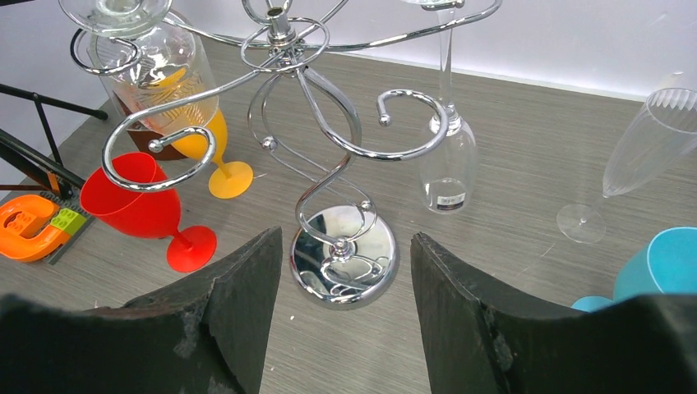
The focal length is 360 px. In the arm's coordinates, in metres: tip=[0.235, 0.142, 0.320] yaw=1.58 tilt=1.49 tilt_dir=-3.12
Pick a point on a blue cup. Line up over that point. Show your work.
Blue cup: pixel (669, 272)
Where the gripper would land: (383, 367)
Offset right in the image ~ 0.265 m
Offset up in the image ~ 0.054 m
Image right, in the arm's axes = (cos(yaw), sin(yaw)) = (cos(1.58), sin(1.58)) = (-0.009, 1.000)
Image up, in the arm's axes = (-sin(yaw), cos(yaw)) = (-1.000, -0.009)
Move = offset right * image right + offset up * image up = 0.265 * (-0.009, 1.000) + 0.054 * (-1.000, -0.009) = (-0.056, 0.265) m
New position = tip + move = (0.235, 0.142) + (-0.056, 0.265) = (0.179, 0.407) m
Distance to move = sqrt((-0.056)**2 + 0.265**2) = 0.271 m
Already lined up (within 0.02 m)? 0.271 >= 0.02, so no
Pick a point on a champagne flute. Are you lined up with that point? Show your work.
Champagne flute: pixel (659, 139)
Where the gripper would land: (383, 367)
Offset right in the image ~ 0.257 m
Offset up in the image ~ 0.146 m
Image right, in the arm's axes = (cos(yaw), sin(yaw)) = (cos(1.58), sin(1.58)) = (-0.009, 1.000)
Image up, in the arm's axes = (-sin(yaw), cos(yaw)) = (-1.000, -0.009)
Move = offset right * image right + offset up * image up = 0.257 * (-0.009, 1.000) + 0.146 * (-1.000, -0.009) = (-0.148, 0.256) m
New position = tip + move = (0.235, 0.142) + (-0.148, 0.256) = (0.087, 0.398) m
Distance to move = sqrt((-0.148)**2 + 0.256**2) = 0.296 m
Lined up (within 0.02 m)? 0.296 >= 0.02, so no
